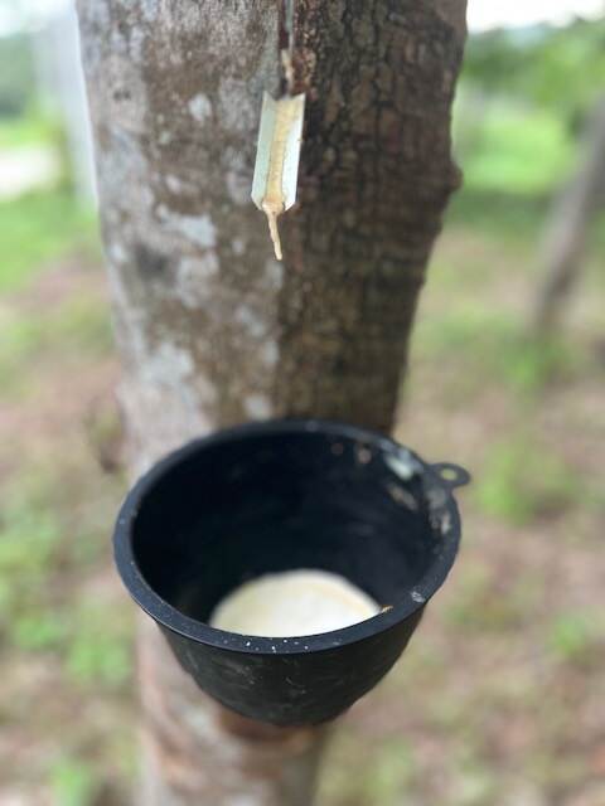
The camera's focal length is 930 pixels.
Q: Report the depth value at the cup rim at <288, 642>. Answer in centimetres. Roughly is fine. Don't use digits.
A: Thirty-four centimetres
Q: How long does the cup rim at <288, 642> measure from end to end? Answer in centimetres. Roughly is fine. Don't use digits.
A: Thirteen centimetres
